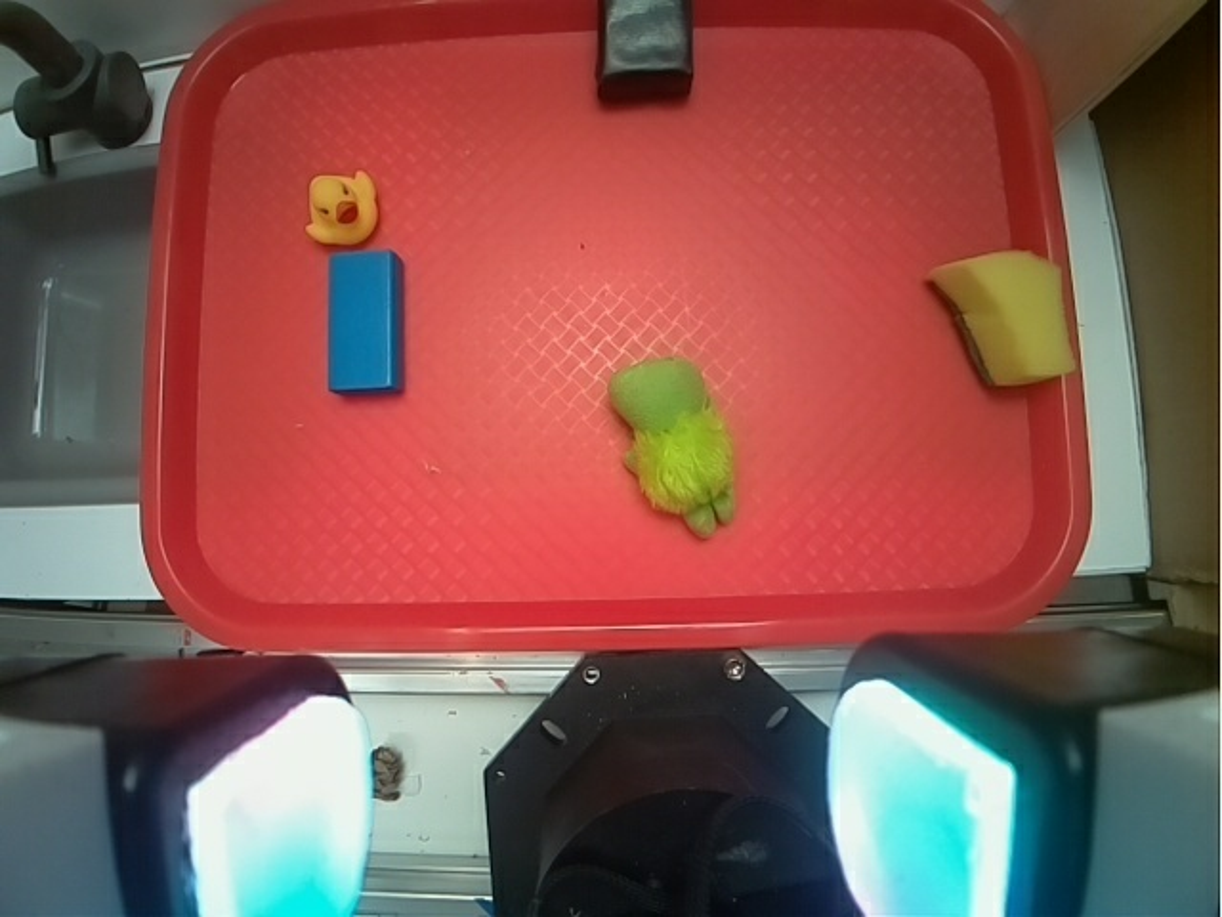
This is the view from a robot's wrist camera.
Q1. Depth estimate for the blue block at <365, 321>, please. Roughly is fine. Reply in plain English.
A1. The depth is 27 centimeters.

Q2. How far is the red tray at <841, 554> to the blue block at <365, 321>? Roughly is fine. Reply in plain English.
A2. 23 centimeters

Q3. If I'm looking through this camera, how far away is the black block at <646, 48>? Roughly is fine. Reply in plain English.
A3. The camera is 27 centimeters from the black block at <646, 48>.

Q4. Work out how far the green animal at <674, 442> is from the yellow sponge at <1009, 318>. Roughly is fine. Reply in plain English.
A4. ~15 centimeters

Q5. width of the yellow sponge? Roughly is fine. Reply in plain English.
A5. Approximately 4 centimeters.

Q6. What is the direct line distance between the black block at <646, 48> and the yellow rubber duck at <342, 207>? Roughly is fine. Reply in plain English.
A6. They're about 15 centimeters apart.

